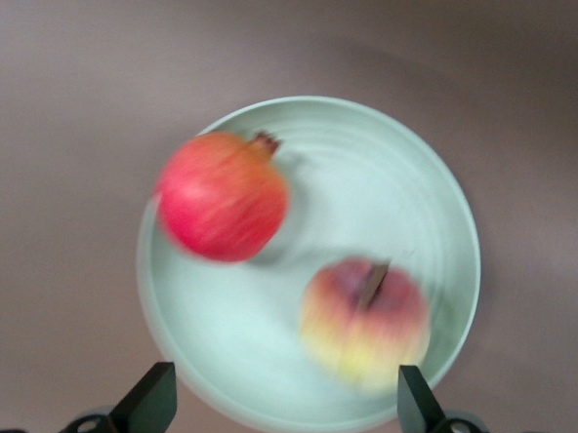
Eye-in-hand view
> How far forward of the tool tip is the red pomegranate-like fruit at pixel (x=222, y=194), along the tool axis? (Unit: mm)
47mm
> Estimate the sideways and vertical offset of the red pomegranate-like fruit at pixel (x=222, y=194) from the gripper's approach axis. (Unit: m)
0.038m left, 0.077m up
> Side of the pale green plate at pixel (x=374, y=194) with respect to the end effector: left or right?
right
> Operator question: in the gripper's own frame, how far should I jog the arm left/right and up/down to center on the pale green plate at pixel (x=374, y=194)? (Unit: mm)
53mm right, 76mm up
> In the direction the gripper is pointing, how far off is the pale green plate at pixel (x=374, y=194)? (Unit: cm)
10.6cm
